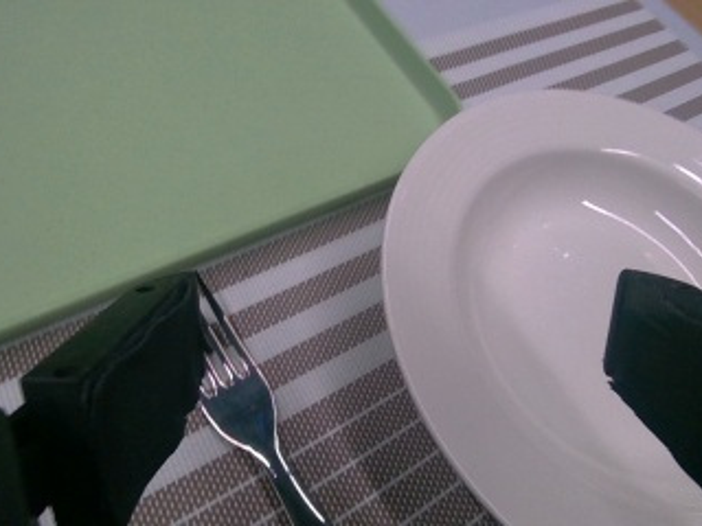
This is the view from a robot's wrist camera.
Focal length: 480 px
nearest pick (the spot at pixel x=409, y=172, the spot at pixel x=152, y=99): The spot at pixel x=409, y=172.
the spot at pixel x=674, y=40 range from camera: 327 millimeters.
estimated depth of the spot at pixel x=582, y=446: 178 millimeters.
closest between the spot at pixel x=209, y=424 and the spot at pixel x=431, y=66: The spot at pixel x=209, y=424.
measured depth of the spot at pixel x=439, y=353: 161 millimeters.
distance from the spot at pixel x=439, y=353 to the spot at pixel x=582, y=446: 72 millimeters.
